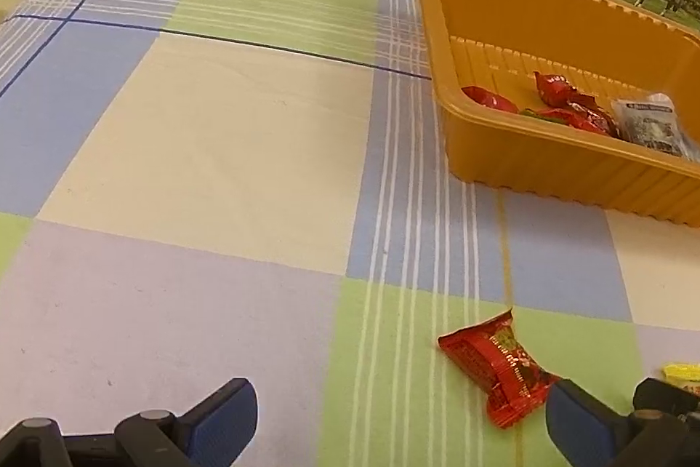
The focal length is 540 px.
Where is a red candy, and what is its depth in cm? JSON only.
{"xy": [496, 369], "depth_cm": 20.1}
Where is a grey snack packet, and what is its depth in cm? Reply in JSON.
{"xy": [653, 124], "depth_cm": 32.9}
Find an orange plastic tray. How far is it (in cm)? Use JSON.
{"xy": [591, 188], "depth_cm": 29.2}
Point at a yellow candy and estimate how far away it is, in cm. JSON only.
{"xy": [689, 373], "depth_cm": 23.6}
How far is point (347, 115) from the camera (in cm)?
30.5
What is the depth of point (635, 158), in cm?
24.5
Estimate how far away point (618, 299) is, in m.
0.269
